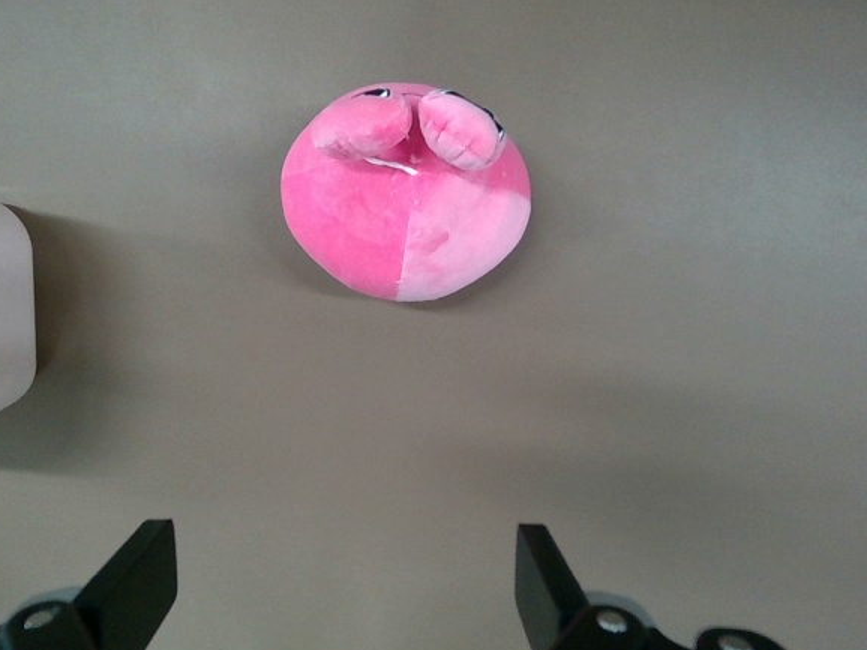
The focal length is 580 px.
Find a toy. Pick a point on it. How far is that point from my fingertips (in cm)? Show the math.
Where the fingertips would meet: at (352, 538), depth ≈ 16.4 cm
Toy: at (407, 197), depth ≈ 38.0 cm
Forward = object depth − fingertip depth = 38.0 − 16.4 = 21.6 cm
Right of the fingertips ≈ 2.2 cm
Down from the fingertips ≈ -14.4 cm
Distance = √(forward² + right² + down²) = √(21.6² + 2.2² + (-14.4)²) = 26.1 cm
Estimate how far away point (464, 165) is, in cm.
34.8
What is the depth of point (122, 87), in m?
0.51
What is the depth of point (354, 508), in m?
0.57
